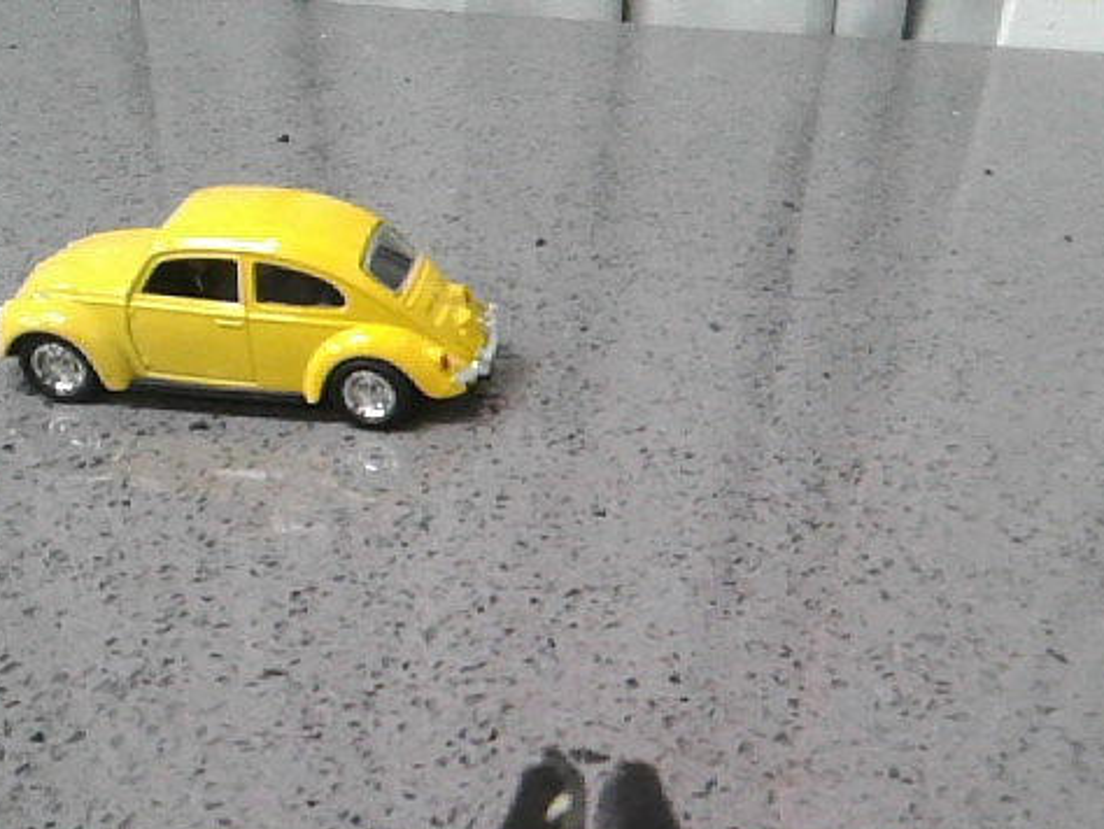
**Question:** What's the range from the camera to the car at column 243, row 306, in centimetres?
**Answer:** Somewhere near 24.8 centimetres.

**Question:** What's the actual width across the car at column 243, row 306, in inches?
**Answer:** Around 1.9 inches, I'd say.

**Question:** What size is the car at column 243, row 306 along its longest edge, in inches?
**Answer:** That's around 4.2 inches.

